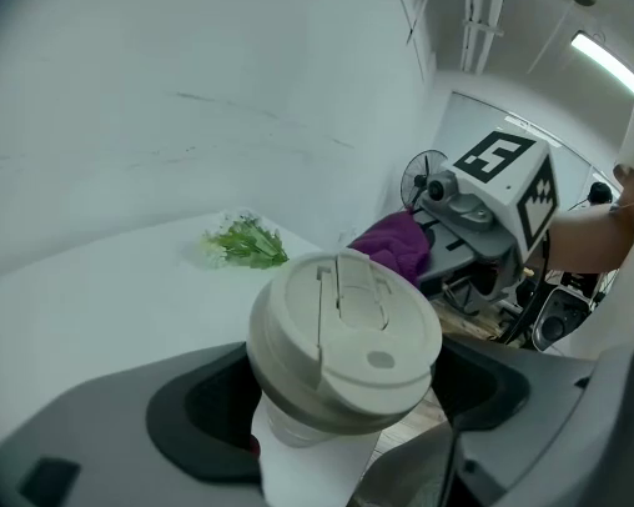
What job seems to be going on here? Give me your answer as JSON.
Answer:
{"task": "holding a lidded cup over a white table, perhaps to pick it up or put it down"}
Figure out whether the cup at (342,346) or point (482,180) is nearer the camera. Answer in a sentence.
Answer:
Looking at point (482,180) and the cup at (342,346), the camera sits closer to the cup at (342,346).
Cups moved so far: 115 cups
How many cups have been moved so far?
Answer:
So far, 115 cups have been moved.
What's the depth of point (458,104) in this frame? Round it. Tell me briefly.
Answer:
From the lens, point (458,104) is about 154 cm away.
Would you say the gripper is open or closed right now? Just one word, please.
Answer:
Closed
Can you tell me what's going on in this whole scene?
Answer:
A gripper holds a pale cup with a lid near a white table against a scuffed white wall. A bunch of green leaves with white flowers lies on the table, and another gripper-like device with black-and-white markers is holding a purple cloth. Part of someone's arm, a fan and a bright ceiling light can be seen on the right.
